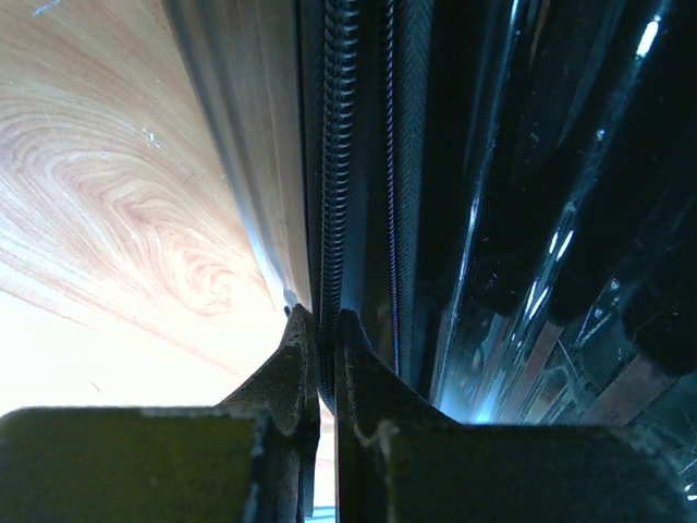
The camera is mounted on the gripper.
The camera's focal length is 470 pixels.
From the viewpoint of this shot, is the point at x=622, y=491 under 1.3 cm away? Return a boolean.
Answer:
False
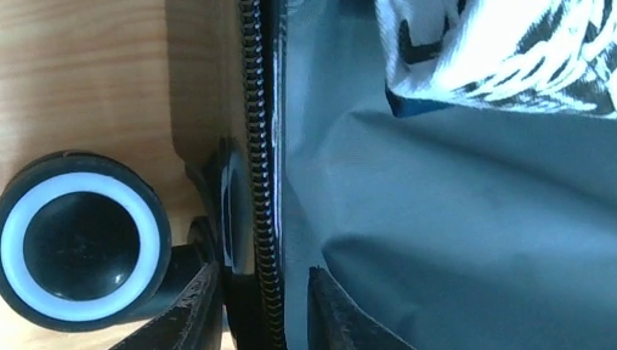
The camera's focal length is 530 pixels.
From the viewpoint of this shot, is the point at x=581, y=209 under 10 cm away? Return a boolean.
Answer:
False
